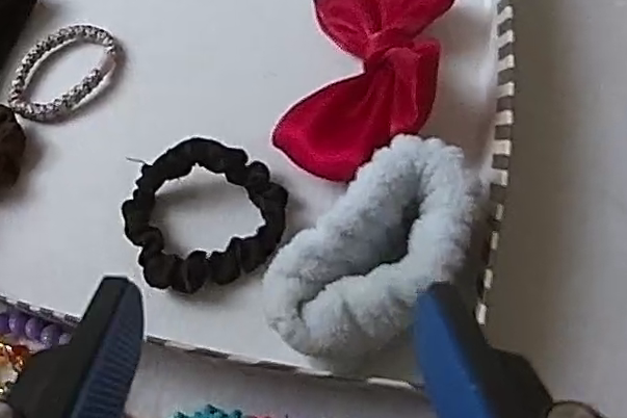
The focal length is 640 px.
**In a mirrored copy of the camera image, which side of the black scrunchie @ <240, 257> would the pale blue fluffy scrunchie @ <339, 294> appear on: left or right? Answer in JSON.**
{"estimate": "left"}

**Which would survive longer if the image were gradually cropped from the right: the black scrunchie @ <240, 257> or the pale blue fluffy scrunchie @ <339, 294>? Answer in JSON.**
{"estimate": "the black scrunchie"}

